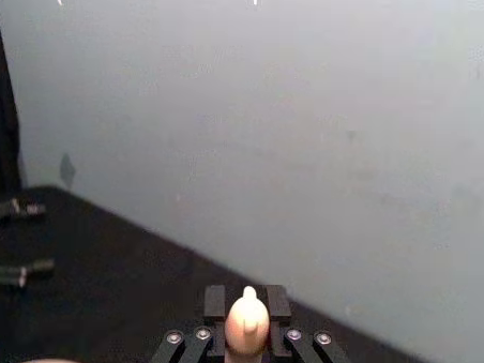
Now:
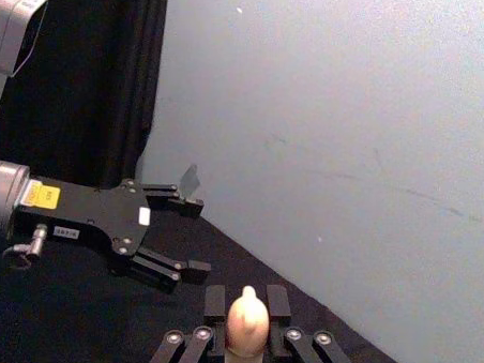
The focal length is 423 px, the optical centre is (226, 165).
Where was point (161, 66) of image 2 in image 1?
[8, 64]
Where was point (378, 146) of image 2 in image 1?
[197, 110]
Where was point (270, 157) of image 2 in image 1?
[123, 135]
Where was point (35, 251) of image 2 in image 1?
out of view
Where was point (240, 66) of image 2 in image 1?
[76, 55]
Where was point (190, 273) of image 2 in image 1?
[34, 274]
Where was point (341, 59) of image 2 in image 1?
[152, 37]
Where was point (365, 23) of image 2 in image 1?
[161, 2]
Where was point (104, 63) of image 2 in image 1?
out of view
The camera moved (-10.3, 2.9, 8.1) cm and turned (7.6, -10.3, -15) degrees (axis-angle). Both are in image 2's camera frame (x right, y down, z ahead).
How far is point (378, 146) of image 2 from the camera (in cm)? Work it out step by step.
Match in image 1: (197, 110)
Lens distortion: small
With the camera's turn undone = (197, 110) rotated by (-7.6, 10.3, 15) degrees = (280, 170)
Shift in x = 280 - 378 = -98 px
Pixels from centre = 280 - 226 = 54 px
Depth = (focal length * move right - pixels from centre * move ahead) / shift = (423 * (-10.3) - 54 * 8.1) / (-98) = (-4356.9 - 437.4) / (-98) = -4794.3 / (-98) = 48.9 cm
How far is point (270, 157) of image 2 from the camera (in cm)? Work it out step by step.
Match in image 1: (123, 135)
Lens distortion: small
With the camera's turn undone = (123, 135) rotated by (-7.6, 10.3, 15) degrees = (204, 176)
Shift in x = 204 - 270 = -66 px
Pixels from centre = 204 - 226 = -22 px
Depth = (focal length * move right - pixels from centre * move ahead) / shift = (423 * (-10.3) - (-22) * 8.1) / (-66) = (-4356.9 - (-178.2)) / (-66) = -4178.7 / (-66) = 63.3 cm
